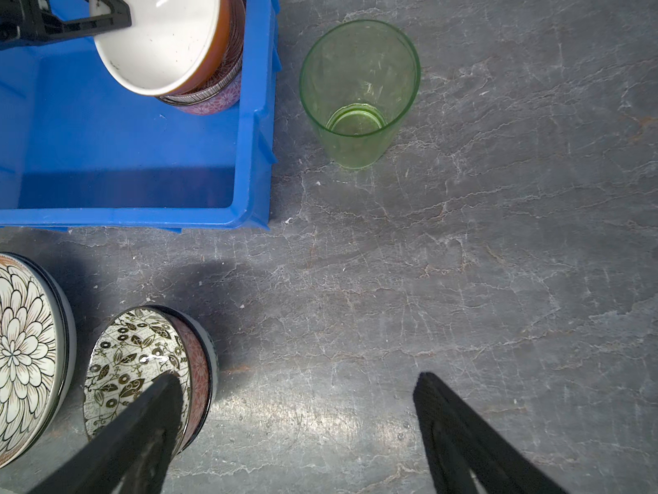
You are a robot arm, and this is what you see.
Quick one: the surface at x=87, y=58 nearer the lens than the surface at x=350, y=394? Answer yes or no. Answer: no
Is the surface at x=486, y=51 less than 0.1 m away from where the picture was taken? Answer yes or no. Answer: no
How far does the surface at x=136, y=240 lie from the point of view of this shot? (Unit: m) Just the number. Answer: 0.294
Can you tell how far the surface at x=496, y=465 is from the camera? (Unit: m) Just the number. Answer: 0.071
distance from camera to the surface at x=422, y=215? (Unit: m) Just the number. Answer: 0.272
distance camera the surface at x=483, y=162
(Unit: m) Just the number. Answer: 0.271
